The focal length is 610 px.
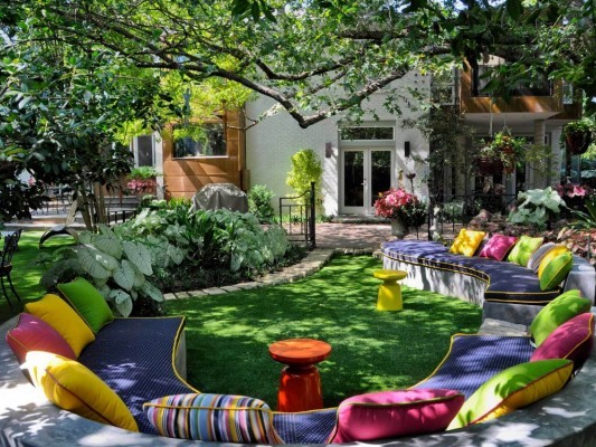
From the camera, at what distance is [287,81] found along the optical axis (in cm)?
1089

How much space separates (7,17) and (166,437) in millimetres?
5848

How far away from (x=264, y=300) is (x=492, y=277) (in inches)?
118

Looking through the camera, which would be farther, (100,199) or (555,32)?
(100,199)

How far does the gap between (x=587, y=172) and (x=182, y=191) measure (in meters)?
16.5

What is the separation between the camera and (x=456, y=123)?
57.3 feet

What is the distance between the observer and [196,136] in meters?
18.1

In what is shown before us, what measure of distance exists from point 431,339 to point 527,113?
40.3ft

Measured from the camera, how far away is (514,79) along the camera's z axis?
566cm

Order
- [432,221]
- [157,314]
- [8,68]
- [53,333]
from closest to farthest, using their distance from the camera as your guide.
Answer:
1. [53,333]
2. [8,68]
3. [157,314]
4. [432,221]

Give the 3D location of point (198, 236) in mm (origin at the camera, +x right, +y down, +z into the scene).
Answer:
(-1581, 204, 9659)

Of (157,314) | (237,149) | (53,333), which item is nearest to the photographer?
(53,333)

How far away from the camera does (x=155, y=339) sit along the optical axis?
15.2 ft

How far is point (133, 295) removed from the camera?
589cm

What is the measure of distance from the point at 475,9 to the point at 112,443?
363 centimetres

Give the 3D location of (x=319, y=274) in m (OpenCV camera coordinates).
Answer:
(0.36, 0.86, 10.25)

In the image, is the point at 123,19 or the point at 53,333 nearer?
the point at 53,333

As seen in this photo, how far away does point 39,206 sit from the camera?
19.2 ft

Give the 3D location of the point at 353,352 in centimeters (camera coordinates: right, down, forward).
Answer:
(55, 127, 595)

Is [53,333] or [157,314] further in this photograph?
[157,314]

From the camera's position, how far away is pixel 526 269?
7357mm

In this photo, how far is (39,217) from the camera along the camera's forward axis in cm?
1750

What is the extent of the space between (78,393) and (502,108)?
15.8m
